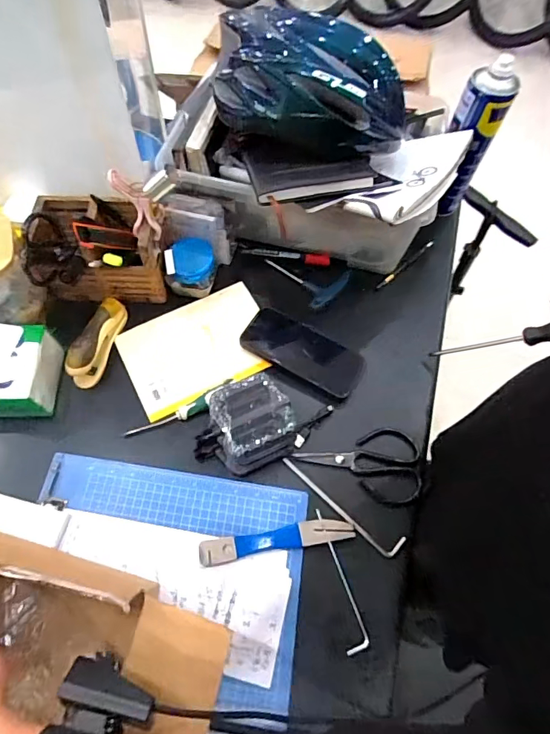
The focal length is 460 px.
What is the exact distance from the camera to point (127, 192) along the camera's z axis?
535 mm

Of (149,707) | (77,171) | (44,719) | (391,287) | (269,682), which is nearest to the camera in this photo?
(149,707)

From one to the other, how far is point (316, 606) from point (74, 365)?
40.2cm

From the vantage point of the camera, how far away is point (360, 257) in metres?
0.69

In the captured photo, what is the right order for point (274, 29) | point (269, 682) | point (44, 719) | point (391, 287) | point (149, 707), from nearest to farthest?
1. point (149, 707)
2. point (44, 719)
3. point (269, 682)
4. point (274, 29)
5. point (391, 287)

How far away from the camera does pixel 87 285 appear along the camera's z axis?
62.5 cm

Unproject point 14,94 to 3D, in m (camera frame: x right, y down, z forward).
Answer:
(-0.297, -0.310, 0.487)

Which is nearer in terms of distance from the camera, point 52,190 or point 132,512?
point 132,512

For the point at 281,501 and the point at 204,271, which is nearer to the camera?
the point at 281,501

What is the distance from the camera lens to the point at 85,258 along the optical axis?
570 mm

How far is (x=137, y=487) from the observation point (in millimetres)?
550

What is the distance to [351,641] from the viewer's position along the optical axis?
1.644 feet

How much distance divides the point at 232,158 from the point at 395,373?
385 millimetres

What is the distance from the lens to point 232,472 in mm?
561

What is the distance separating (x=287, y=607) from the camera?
51.2cm

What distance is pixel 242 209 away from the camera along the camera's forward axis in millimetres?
651

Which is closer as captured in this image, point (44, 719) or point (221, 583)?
point (44, 719)

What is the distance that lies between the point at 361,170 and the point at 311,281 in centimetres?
18.2

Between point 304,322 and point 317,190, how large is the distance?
188 millimetres

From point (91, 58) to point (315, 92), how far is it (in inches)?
9.95

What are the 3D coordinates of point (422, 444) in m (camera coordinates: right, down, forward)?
(0.185, 0.096, 0.591)

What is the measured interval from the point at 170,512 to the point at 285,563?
14.3 cm

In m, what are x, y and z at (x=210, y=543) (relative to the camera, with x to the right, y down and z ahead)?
(-0.074, 0.197, 0.527)
